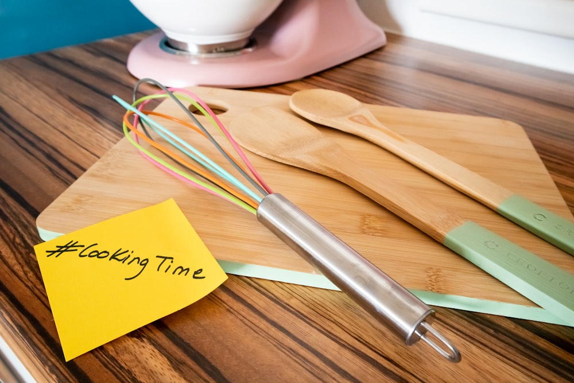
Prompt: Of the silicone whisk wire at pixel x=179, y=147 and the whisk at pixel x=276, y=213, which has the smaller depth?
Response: whisk

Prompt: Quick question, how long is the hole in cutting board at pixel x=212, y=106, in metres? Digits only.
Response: 0.027

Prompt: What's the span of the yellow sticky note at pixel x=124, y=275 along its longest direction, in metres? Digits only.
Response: 0.073

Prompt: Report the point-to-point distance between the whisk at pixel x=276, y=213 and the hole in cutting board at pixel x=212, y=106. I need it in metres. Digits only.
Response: 0.160

